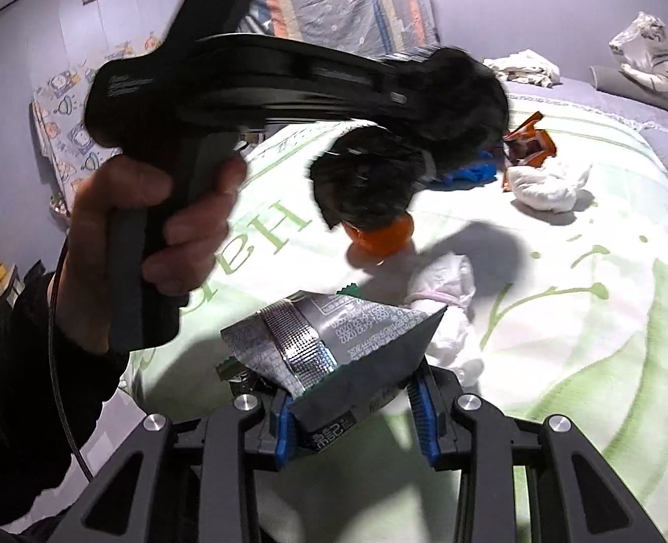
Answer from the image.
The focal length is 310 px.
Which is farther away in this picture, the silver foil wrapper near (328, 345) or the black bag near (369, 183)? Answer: black bag
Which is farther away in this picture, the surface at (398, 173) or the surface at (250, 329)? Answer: surface at (398, 173)
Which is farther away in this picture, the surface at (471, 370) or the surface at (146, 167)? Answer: surface at (471, 370)
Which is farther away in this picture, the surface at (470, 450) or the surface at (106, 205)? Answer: surface at (106, 205)
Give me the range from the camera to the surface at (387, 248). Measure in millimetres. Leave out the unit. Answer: 230
